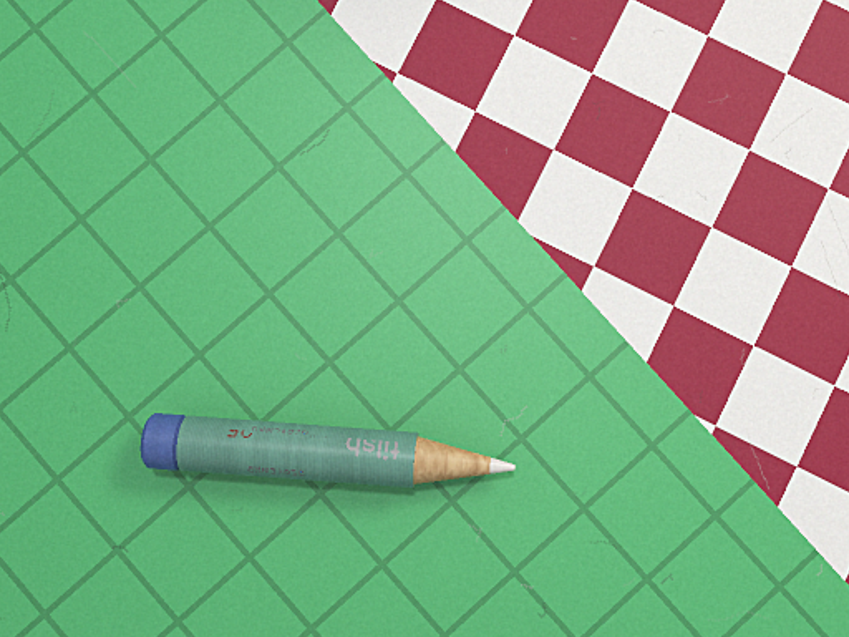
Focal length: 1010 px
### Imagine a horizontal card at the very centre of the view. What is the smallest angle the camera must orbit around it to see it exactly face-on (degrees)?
6°

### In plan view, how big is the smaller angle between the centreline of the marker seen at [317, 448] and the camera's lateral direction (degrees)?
5°

